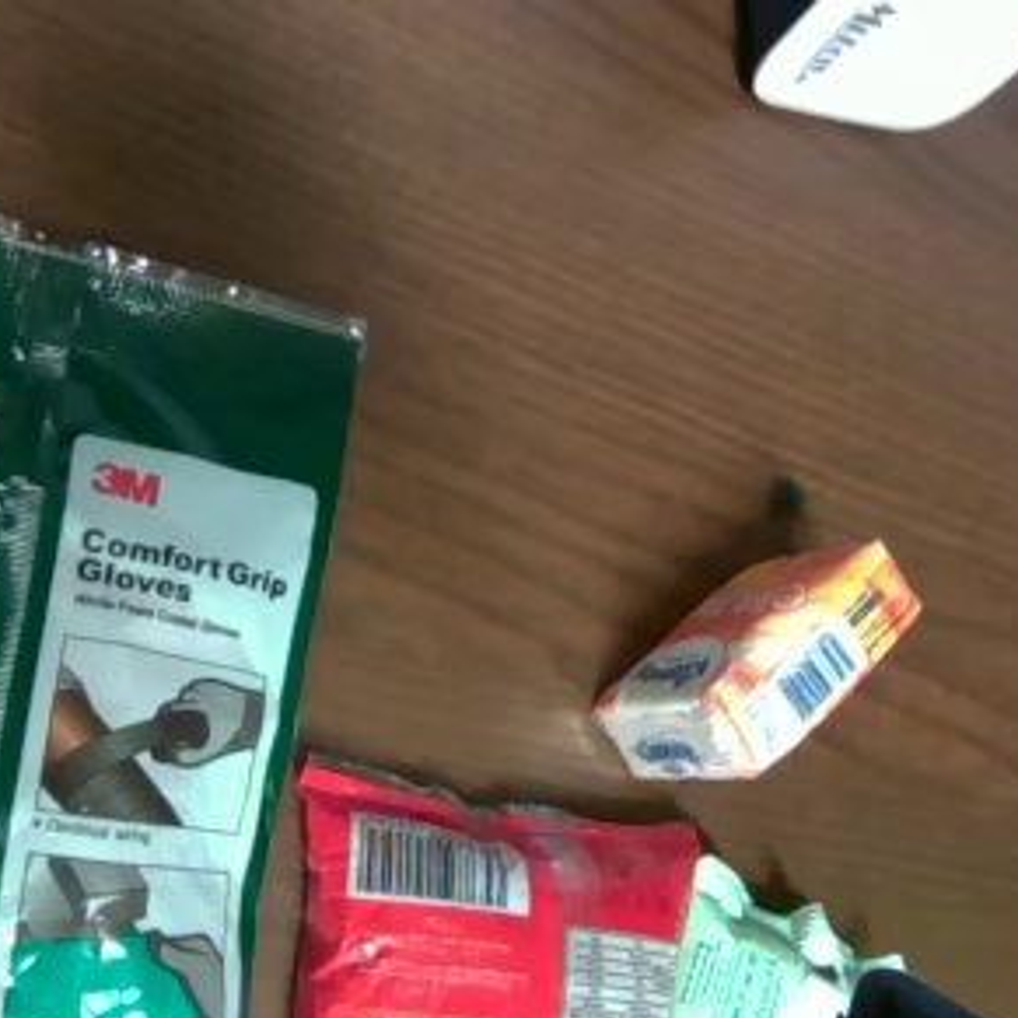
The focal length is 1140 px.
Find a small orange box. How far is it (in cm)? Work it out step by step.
Location: (778, 645)
Edge pixels: (638, 774), (884, 550)
Span in pixels = √((884 - 638)² + (774 - 550)²) = 333 px
True span ≈ 8.6 cm
Depth = focal length × true span / span in pixels = 1140 × 8.6 / 333 = 29.4 cm
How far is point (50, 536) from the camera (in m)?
0.254
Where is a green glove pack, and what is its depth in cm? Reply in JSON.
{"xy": [15, 488], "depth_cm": 25.3}
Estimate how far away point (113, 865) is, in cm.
25.2
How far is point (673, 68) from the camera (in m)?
0.350
